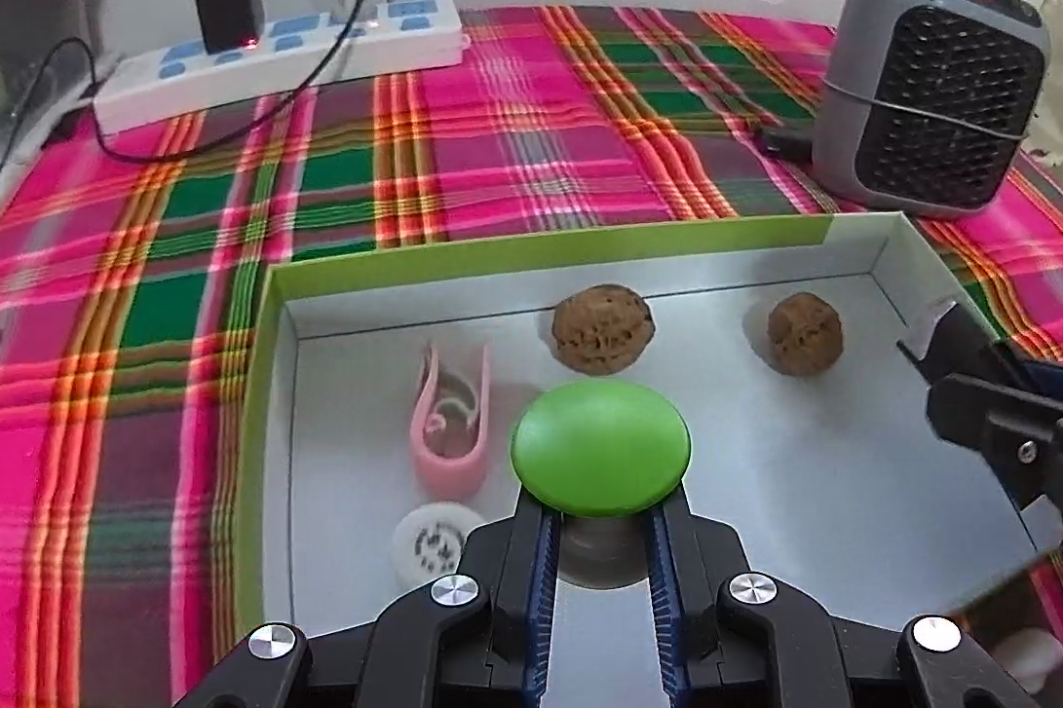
> how wide would u say the green-capped knob is
(a) 202 mm
(b) 32 mm
(c) 109 mm
(d) 59 mm
b
> checking depth order, the green-capped knob or the pink clip nearer the camera?
(a) the pink clip
(b) the green-capped knob
b
> I'd like the distance from the camera to the white power strip located at <412, 33>.
(a) 109 mm
(b) 226 mm
(c) 324 mm
(d) 157 mm
c
